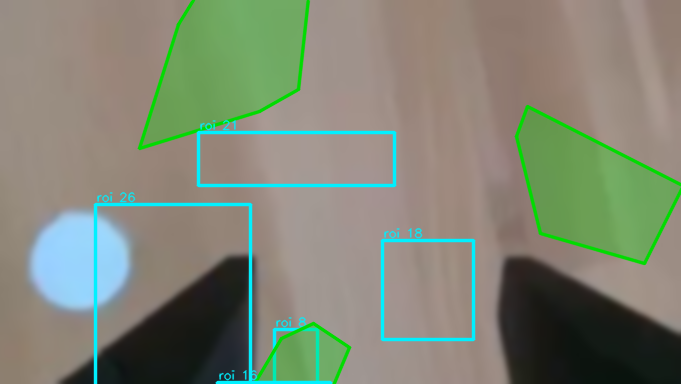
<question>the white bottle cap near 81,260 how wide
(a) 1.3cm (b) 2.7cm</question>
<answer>(b) 2.7cm</answer>
